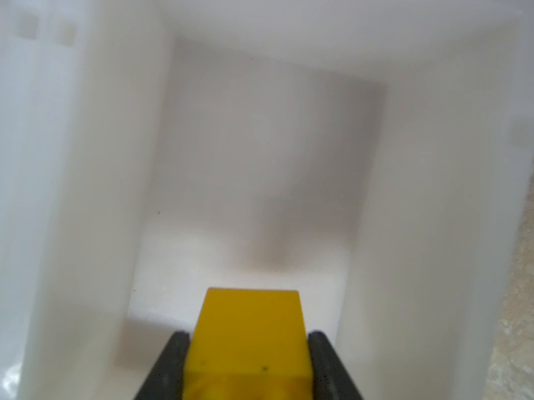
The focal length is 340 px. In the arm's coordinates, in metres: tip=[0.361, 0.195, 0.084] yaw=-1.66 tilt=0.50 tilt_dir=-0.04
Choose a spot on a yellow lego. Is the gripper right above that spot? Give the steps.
Yellow lego: pixel (248, 376)
Going straight down, the gripper lands at: (244, 356)
Gap right in the picture ≈ 0.002 m
Gap up in the picture ≈ 0.005 m, ignoring height (the point only appears below the landing spot because of the viewpoint)
Picture right, in the arm's axes = (cos(yaw), sin(yaw)) = (cos(-1.66), sin(-1.66)) = (-0.089, -0.996)
Picture up, in the arm's axes = (-sin(yaw), cos(yaw)) = (0.996, -0.089)
Move = gap right × picture right + gap up × picture up = 0.002 × (-0.089, -0.996) + 0.005 × (0.996, -0.089) = (0.005, -0.002) m
Target = tip + move = (0.361, 0.195) + (0.005, -0.002) = (0.366, 0.193) m
Distance to move = √(0.005² + (-0.002)²) = 0.005 m
Lined up (within 0.02 m)? 0.005 < 0.02, so yes
